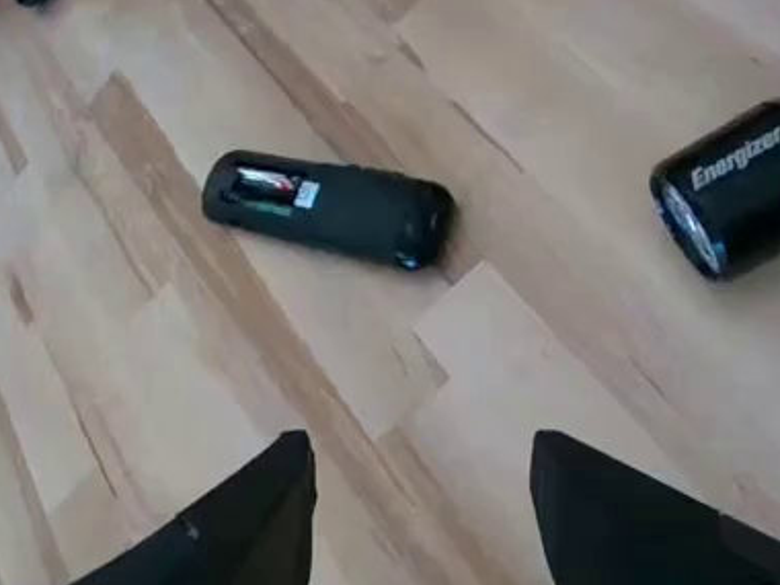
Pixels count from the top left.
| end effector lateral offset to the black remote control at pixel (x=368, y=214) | Left: 1.1 centimeters |
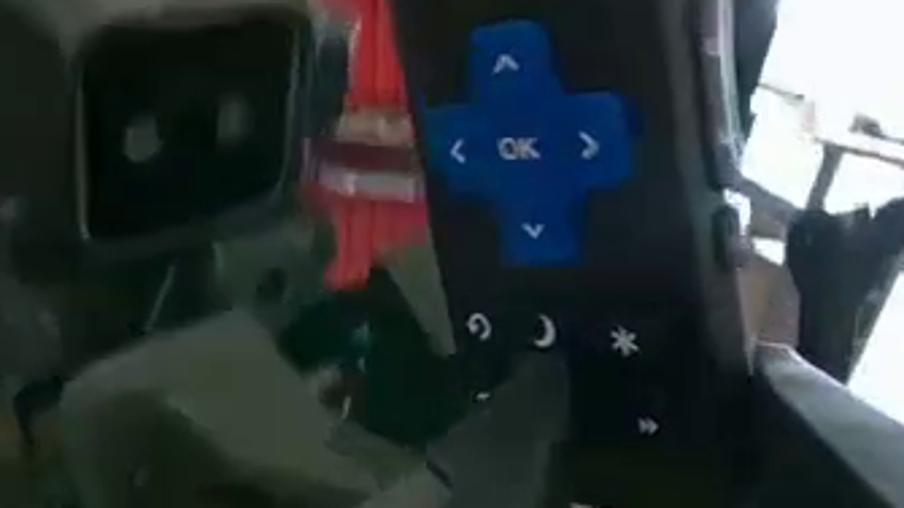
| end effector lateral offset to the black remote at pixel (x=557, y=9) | Left: 1.3 centimeters |
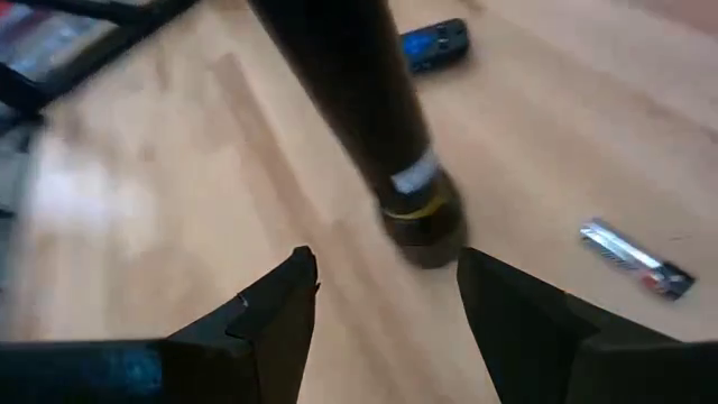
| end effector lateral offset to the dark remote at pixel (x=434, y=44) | Right: 5.2 centimeters |
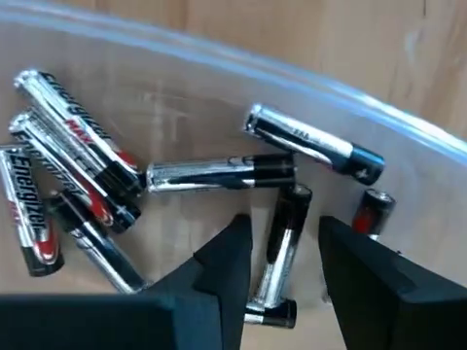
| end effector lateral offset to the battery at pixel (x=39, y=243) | Left: 7.8 centimeters |
